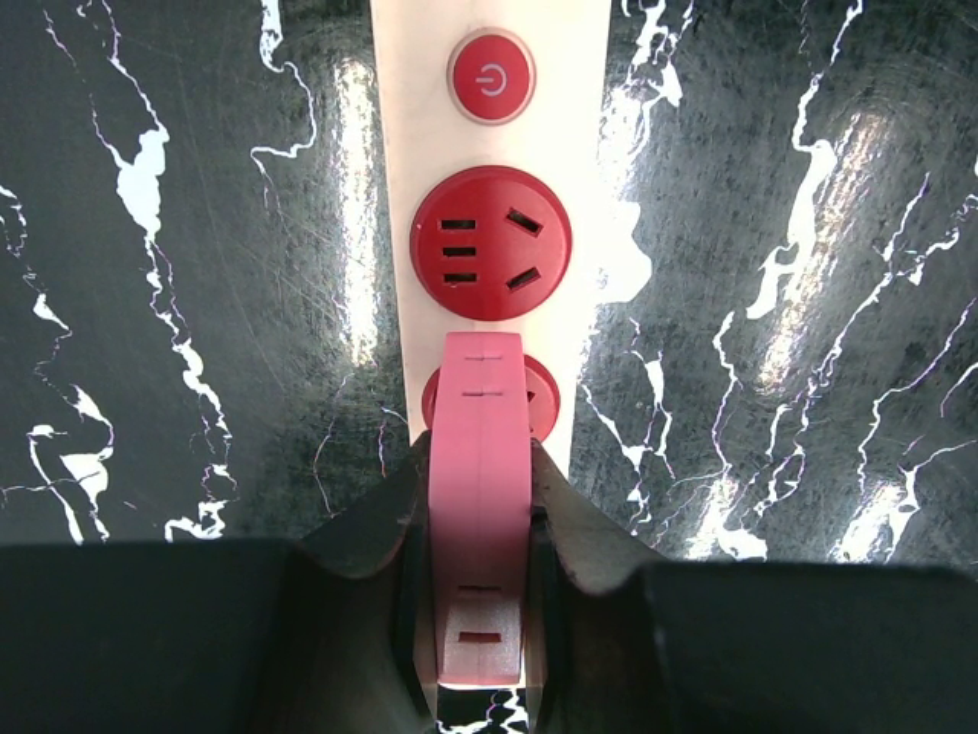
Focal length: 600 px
- Could you tell me the width of the round red power button? No need to be exact.
- About 17 millimeters.
- please estimate depth for the round red power button
No need to be exact.
- About 118 millimeters.
